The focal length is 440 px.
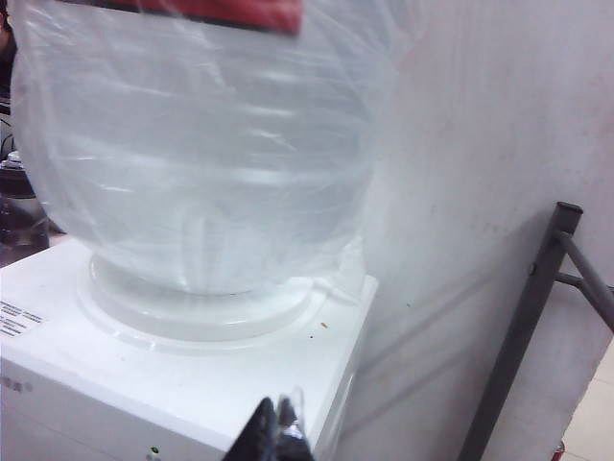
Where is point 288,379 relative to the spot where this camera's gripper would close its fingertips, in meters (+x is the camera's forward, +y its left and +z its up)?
(0.209, 0.008, -0.068)

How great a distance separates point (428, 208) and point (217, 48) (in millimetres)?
312

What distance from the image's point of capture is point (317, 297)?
407 millimetres

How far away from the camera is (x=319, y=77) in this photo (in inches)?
9.41

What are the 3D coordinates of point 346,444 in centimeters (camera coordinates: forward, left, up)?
(59.0, -4.6, -28.9)

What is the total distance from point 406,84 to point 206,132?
267 millimetres

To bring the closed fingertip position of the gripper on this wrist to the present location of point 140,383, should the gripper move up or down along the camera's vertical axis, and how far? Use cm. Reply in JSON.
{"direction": "down", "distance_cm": 6.1}

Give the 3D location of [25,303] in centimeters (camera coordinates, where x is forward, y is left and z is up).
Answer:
(33.1, 21.7, -5.6)

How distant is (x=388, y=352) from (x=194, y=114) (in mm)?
405

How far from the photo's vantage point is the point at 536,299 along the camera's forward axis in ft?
1.44

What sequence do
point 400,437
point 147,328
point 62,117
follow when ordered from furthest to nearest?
point 400,437, point 147,328, point 62,117

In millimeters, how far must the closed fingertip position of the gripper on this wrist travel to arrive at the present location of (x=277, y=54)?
181

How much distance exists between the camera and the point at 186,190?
0.25 metres

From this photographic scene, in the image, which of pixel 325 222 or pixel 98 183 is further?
pixel 325 222

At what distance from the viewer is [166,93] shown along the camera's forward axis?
0.23 metres

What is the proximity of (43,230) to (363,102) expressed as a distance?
64.2cm

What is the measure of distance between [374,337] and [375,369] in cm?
4.4

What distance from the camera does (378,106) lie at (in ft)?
0.93

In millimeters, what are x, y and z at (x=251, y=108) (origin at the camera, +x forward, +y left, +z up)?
(234, 32, 65)

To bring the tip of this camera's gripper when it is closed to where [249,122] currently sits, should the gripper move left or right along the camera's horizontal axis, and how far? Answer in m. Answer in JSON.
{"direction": "left", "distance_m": 0.025}

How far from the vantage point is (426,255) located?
0.49 meters

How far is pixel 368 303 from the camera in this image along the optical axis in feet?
1.40

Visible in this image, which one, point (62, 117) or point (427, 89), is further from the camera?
point (427, 89)

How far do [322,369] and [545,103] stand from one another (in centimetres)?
31.3

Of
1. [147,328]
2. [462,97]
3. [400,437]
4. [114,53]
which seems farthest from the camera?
[400,437]

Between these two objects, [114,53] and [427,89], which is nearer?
[114,53]

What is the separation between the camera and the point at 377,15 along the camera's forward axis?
0.24m
